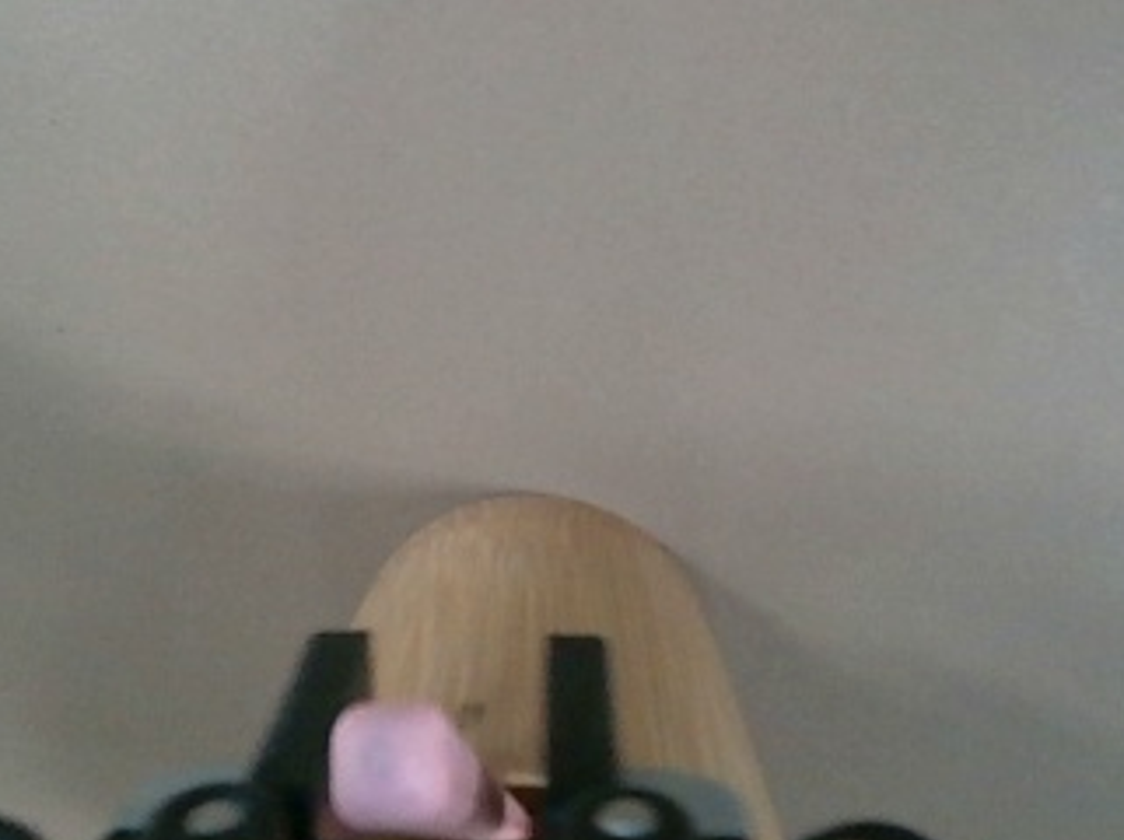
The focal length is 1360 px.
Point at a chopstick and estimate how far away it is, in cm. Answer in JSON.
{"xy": [414, 771], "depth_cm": 12.3}
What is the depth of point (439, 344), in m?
0.289
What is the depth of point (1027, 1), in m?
0.282
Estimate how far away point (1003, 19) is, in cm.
28.2
